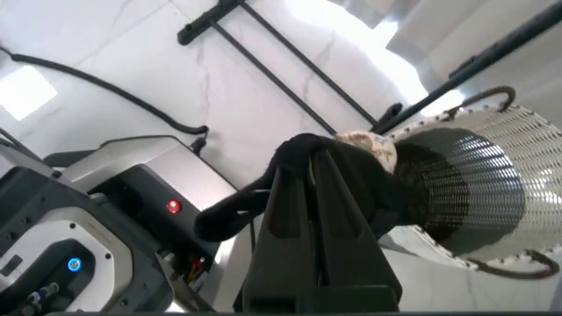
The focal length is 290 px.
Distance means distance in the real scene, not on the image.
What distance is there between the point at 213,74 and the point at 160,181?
1.649 ft

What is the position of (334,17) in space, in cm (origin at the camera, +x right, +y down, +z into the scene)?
(21.9, -54.5, 109.5)

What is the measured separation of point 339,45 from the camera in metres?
1.095

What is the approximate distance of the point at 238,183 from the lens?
3.023ft

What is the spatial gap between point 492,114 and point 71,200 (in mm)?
795

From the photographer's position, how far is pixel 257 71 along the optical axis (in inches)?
40.53

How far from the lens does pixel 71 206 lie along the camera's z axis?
1.228 feet

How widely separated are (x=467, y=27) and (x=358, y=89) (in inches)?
14.82

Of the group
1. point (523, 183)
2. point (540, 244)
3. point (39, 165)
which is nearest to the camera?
point (39, 165)

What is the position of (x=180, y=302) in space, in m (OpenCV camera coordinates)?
(-0.120, 0.179, 0.349)

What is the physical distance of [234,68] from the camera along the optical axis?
3.336ft

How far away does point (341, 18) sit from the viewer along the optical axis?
1.090m

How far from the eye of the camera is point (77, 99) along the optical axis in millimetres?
888

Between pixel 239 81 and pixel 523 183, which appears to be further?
pixel 239 81

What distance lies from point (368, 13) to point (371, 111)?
35.0 centimetres

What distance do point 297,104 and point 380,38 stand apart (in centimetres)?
40.8

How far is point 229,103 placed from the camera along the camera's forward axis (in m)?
0.982

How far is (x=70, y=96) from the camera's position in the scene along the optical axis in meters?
0.885

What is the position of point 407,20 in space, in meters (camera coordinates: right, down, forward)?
(0.427, -0.454, 0.930)

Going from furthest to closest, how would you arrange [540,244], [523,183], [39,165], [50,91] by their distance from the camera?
[50,91]
[523,183]
[540,244]
[39,165]

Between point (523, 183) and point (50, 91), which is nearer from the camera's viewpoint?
point (523, 183)

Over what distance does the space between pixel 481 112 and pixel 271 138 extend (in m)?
0.594

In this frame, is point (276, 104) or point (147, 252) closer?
point (147, 252)
